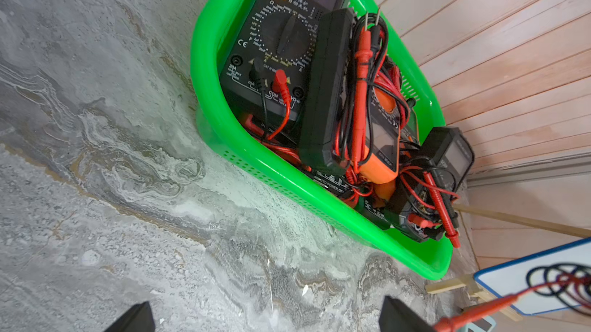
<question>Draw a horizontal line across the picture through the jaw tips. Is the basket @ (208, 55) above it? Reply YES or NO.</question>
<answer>YES</answer>
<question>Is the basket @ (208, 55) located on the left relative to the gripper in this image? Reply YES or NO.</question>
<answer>YES</answer>
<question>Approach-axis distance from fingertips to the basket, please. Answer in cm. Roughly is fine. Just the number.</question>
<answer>10</answer>
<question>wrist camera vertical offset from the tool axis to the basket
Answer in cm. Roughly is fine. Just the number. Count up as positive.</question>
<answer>8</answer>
